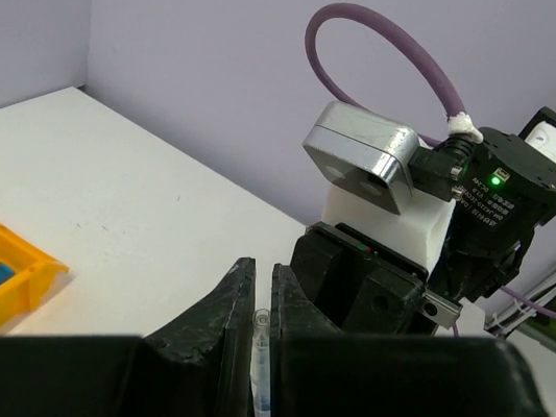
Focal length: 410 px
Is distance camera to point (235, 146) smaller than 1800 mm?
Yes.
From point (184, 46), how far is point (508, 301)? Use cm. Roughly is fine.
78 cm.
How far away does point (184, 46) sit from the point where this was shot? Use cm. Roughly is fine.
78 cm.
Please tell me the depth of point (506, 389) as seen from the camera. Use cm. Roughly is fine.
3 cm.
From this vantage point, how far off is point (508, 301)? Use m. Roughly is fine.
0.76 m.
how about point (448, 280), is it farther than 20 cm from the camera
Yes.
